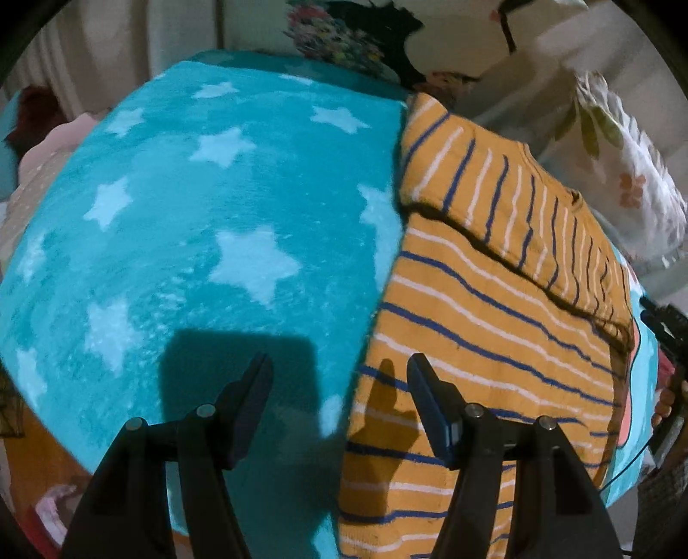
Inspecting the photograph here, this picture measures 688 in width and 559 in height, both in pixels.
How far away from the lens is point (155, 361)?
4.91 inches

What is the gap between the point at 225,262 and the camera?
0.153 m

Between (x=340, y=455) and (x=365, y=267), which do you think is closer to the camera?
(x=340, y=455)

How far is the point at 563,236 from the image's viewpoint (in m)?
0.201

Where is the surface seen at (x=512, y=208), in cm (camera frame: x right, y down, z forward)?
(15.3, -7.1, 19.2)

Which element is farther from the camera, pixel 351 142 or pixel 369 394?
pixel 351 142

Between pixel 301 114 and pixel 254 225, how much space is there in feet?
0.442

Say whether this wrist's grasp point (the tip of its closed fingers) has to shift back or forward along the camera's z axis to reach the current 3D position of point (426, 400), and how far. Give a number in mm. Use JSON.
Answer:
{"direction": "back", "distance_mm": 45}

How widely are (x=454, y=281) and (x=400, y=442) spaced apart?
110mm

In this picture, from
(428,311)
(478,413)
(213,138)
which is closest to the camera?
(478,413)

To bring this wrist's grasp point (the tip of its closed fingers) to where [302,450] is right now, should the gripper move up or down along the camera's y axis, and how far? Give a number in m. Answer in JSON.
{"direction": "down", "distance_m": 0.056}

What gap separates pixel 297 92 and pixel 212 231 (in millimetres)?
188

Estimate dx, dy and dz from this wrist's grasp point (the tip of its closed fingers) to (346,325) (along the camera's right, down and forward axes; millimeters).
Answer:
(4, -13, 26)

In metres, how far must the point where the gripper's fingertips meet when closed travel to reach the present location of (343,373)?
0.022

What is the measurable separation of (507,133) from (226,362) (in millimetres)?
481

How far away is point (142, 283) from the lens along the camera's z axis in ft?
0.447

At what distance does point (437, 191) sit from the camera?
0.584ft

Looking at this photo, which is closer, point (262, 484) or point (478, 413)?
point (478, 413)

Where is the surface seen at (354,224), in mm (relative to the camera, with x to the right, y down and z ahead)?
(9, -44, 181)

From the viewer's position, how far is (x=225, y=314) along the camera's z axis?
5.66 inches

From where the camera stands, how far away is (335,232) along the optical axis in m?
0.176

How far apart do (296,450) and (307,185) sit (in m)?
0.177

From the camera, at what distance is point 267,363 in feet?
0.341

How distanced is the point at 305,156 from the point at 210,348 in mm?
159

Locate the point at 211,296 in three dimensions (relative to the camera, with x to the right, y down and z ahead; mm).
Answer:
(-77, 5, 145)

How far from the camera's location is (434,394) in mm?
82

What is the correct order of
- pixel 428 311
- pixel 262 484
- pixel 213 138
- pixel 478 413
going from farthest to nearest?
1. pixel 213 138
2. pixel 428 311
3. pixel 262 484
4. pixel 478 413
